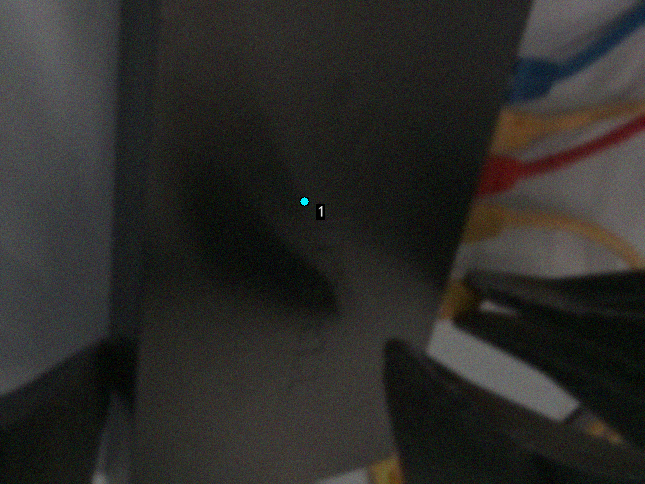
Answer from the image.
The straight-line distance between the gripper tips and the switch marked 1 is 46 millimeters.
